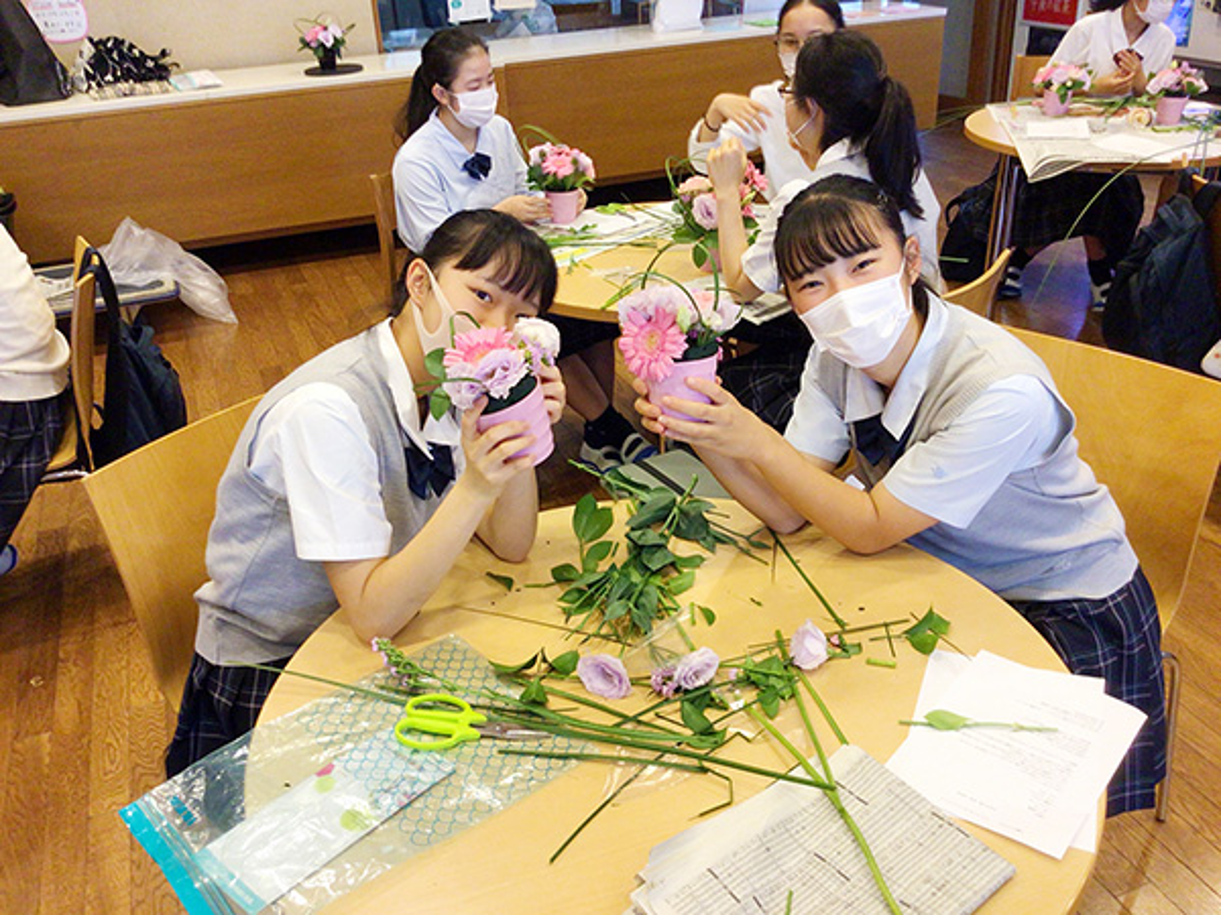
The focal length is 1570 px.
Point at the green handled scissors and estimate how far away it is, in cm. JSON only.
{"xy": [452, 724], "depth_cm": 177.8}
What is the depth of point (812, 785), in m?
1.676
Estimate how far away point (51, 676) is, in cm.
297.3
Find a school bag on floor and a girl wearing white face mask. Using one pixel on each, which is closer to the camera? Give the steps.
School bag on floor: at (133, 381), depth ≈ 291.1 cm
Girl wearing white face mask: at (937, 450), depth ≈ 201.2 cm
Depths: 201.2 < 291.1
Closer: girl wearing white face mask
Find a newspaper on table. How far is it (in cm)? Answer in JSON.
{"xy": [1093, 141], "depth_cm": 389.5}
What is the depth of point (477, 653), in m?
1.896
